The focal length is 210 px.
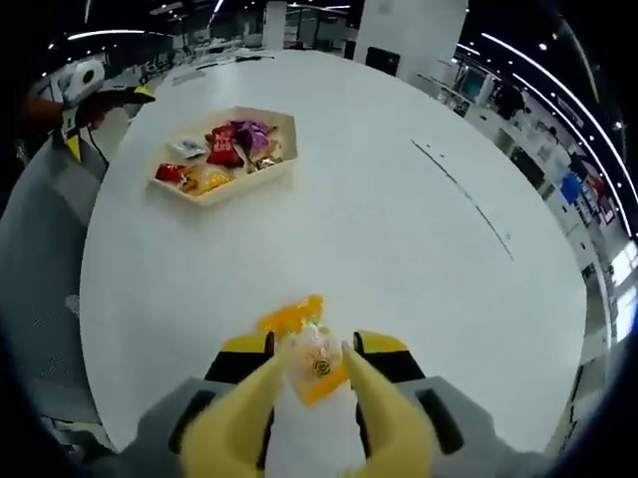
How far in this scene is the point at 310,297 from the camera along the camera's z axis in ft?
0.506

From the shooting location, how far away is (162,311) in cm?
13.9

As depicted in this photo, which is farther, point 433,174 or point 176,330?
point 433,174

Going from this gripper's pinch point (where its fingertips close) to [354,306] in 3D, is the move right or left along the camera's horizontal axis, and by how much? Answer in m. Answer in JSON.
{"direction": "right", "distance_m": 0.021}

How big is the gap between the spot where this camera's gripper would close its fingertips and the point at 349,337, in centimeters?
3.5

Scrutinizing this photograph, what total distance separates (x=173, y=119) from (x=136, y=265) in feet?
1.182

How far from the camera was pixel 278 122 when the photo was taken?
277mm

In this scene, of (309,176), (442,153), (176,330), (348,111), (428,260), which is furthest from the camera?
(348,111)

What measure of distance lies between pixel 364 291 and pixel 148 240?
225 mm

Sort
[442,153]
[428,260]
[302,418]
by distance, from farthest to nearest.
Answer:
[442,153]
[428,260]
[302,418]

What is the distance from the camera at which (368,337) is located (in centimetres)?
9.5

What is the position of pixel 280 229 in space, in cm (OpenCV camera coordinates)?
(-3.4, -1.2, 20.0)

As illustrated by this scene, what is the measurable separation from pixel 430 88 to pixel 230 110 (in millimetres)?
3037

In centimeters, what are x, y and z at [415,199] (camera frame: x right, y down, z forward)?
(13.1, -5.6, 25.1)

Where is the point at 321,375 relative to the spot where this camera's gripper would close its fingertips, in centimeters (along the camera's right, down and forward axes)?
(-0.7, 4.2, 0.2)

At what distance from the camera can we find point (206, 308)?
0.149 m

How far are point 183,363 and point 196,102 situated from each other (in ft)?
1.802

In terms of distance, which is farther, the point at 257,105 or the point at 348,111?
the point at 348,111

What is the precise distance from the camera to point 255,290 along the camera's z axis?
16.5 cm

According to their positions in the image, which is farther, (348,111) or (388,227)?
(348,111)

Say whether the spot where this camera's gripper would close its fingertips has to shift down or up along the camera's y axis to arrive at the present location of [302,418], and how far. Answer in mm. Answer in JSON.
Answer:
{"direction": "down", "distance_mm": 74}

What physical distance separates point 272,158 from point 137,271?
0.662ft

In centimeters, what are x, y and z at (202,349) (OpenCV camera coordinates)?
(-8.8, 8.4, 13.1)

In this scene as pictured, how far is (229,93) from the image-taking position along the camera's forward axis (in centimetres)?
40.9

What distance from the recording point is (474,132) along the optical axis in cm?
54.0

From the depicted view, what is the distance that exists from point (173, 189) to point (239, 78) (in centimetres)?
60.1

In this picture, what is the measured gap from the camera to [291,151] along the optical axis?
9.13 inches
